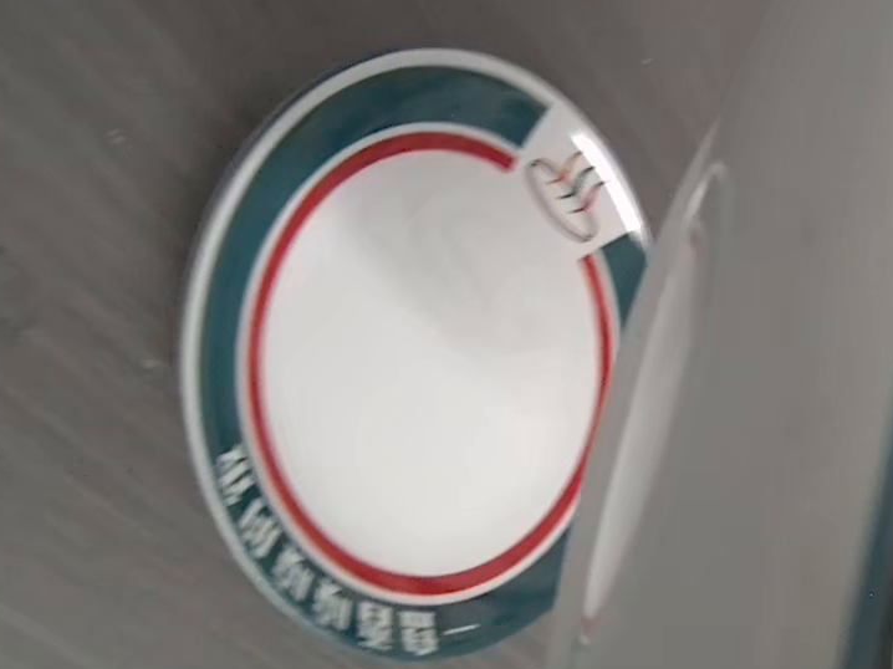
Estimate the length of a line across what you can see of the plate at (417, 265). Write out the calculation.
Physical span ≈ 18.7 cm
Edges: (318, 629), (476, 54)
Apparent span = sqrt((476 - 318)^2 + (629 - 54)^2) = 596 px
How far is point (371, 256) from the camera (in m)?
0.289
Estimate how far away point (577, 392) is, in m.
0.345
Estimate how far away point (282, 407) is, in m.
0.267
